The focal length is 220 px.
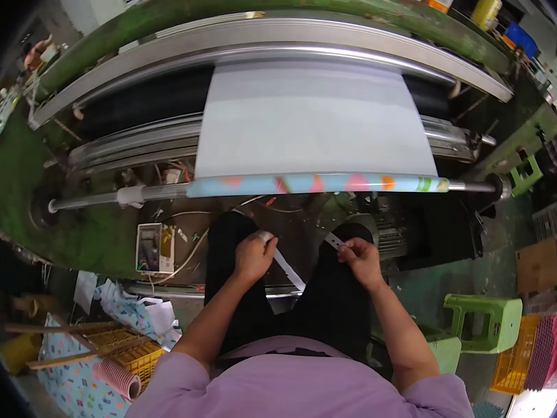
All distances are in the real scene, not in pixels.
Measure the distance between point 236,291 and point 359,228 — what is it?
342mm

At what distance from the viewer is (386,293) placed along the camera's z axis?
347 mm

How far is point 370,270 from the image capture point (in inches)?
14.91

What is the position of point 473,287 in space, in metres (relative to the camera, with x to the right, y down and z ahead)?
(1.281, 0.522, 0.907)

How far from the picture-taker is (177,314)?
3.192 ft

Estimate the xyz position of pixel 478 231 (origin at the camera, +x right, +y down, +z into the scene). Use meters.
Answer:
(0.578, 0.063, 0.417)

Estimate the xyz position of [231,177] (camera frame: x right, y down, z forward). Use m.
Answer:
(-0.071, -0.046, 0.313)

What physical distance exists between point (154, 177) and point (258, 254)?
0.87 metres

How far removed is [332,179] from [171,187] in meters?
0.26

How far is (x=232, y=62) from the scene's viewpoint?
1.307 feet

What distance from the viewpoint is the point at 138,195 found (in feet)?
1.02

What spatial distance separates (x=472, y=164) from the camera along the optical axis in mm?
423

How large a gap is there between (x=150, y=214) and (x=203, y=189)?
2.775ft

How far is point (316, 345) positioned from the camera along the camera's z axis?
33.1 cm

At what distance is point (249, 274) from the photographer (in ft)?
1.33

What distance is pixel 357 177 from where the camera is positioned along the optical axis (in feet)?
1.03
